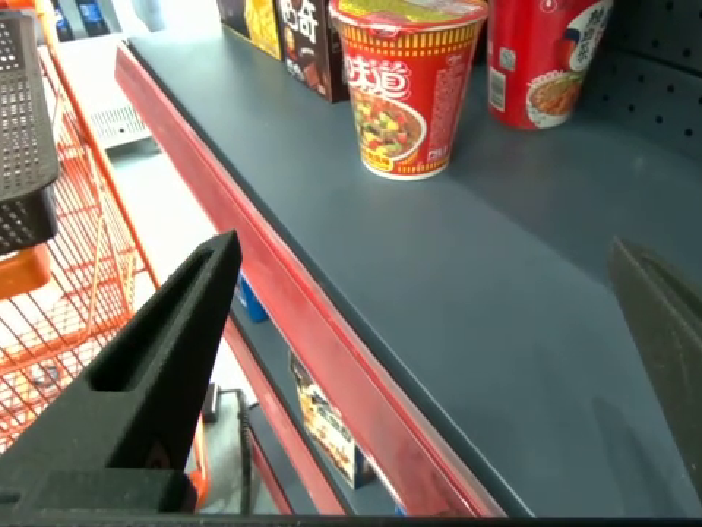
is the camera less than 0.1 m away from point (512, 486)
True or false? False
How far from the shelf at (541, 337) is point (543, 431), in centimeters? 5.7 cm
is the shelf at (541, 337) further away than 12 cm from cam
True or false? True
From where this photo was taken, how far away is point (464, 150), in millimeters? 403 mm.
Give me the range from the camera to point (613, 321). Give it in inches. 10.6 in from the camera.
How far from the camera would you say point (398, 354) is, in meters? The camera is 0.267 m from point (398, 354).
